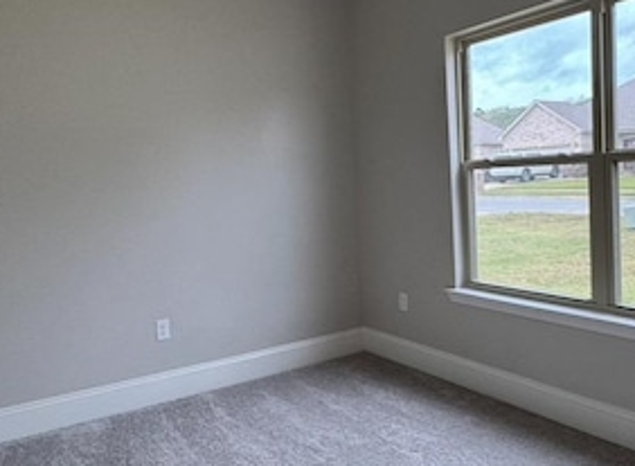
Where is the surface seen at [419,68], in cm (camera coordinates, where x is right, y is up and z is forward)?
(66, 105, 352)

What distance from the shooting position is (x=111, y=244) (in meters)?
3.33

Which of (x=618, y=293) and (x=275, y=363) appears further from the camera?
(x=275, y=363)

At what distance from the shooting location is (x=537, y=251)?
3.08m

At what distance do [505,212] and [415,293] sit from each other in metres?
0.85

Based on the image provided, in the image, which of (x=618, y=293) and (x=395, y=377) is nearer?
(x=618, y=293)

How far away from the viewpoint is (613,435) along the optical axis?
8.65 ft

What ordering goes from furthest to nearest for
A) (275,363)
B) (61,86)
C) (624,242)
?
1. (275,363)
2. (61,86)
3. (624,242)

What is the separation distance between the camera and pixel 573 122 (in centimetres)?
279

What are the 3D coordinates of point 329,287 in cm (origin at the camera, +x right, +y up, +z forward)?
(11, -37, 413)

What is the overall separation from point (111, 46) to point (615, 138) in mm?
2713

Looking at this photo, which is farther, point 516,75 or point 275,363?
point 275,363

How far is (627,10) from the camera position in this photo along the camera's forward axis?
2.48 meters

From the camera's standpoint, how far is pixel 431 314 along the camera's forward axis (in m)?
3.66

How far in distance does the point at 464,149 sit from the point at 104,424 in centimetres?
259

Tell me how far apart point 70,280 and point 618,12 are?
10.2 ft

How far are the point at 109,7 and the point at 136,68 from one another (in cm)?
35

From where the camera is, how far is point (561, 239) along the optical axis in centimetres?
293

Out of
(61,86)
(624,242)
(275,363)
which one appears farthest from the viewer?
(275,363)

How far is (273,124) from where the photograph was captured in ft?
12.5

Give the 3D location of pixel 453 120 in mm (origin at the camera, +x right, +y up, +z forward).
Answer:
(840, 694, 3404)

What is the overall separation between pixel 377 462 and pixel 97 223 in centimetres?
196

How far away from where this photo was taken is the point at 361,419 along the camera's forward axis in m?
3.07
